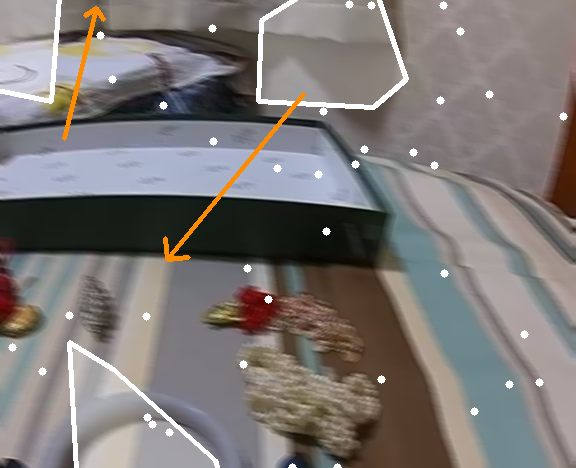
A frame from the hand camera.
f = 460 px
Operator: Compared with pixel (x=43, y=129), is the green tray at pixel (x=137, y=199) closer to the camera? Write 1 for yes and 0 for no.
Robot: 1
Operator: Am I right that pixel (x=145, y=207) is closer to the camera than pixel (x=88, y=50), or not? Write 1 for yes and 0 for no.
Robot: 1
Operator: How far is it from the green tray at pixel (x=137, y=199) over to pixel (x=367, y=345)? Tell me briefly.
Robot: ~14.1 centimeters
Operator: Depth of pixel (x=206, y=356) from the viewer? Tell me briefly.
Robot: Around 18.8 centimeters.
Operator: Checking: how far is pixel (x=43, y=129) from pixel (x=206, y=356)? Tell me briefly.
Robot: Roughly 34.1 centimeters.
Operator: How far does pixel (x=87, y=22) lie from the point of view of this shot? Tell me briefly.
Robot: 123.0 centimeters from the camera.
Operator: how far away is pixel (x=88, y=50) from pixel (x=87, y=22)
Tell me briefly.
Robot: It comes to 37.7 centimeters.
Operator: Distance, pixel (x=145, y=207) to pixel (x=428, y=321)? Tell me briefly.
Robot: Just about 16.4 centimeters.
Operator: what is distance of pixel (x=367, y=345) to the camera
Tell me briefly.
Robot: Somewhere near 21.0 centimeters.
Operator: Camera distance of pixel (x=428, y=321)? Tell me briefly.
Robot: It's roughly 23.6 centimeters from the lens.
